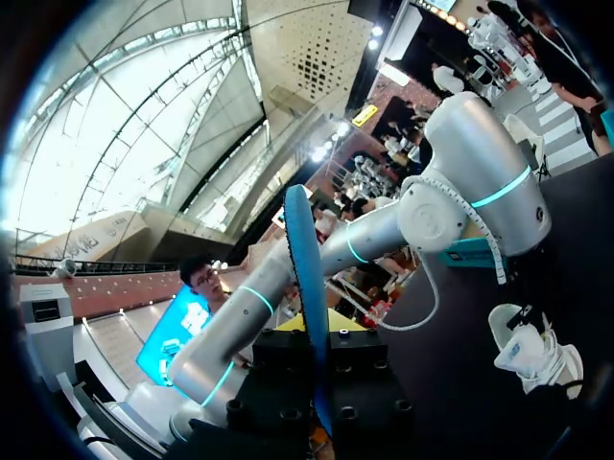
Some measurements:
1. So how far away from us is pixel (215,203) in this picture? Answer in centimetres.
That's 569.4 centimetres.
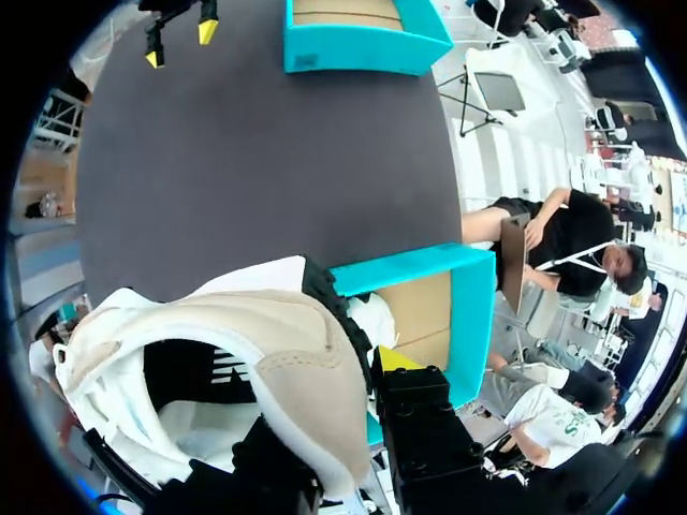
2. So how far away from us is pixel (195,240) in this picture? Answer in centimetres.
That's 33.5 centimetres.
